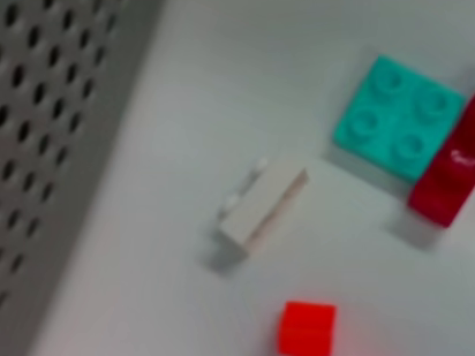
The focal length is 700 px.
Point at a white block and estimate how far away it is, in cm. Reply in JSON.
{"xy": [247, 220], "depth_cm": 20.9}
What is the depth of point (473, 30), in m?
0.234
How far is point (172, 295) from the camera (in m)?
0.219
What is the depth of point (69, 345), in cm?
21.7
